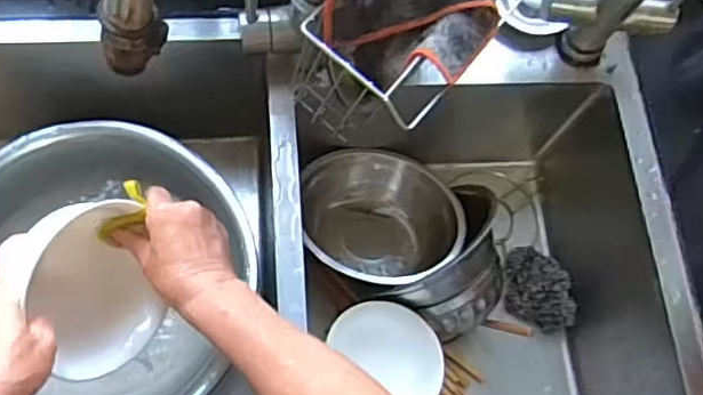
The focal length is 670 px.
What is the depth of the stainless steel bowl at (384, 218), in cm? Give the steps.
Opposite edges: (302, 218), (466, 218)
Actual size ~ 17.5 cm
Apparent size = 466 - 302 = 164 px
Distance from the camera = focal length * actual size / apparent size = 670 * 17.5 / 164 = 71.5 cm
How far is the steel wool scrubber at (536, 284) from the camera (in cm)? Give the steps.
Opposite edges: (542, 252), (542, 332)
Actual size ~ 8.7 cm
Apparent size = 332 - 252 = 80 px
Distance from the camera = focal length * actual size / apparent size = 670 * 8.7 / 80 = 72.9 cm
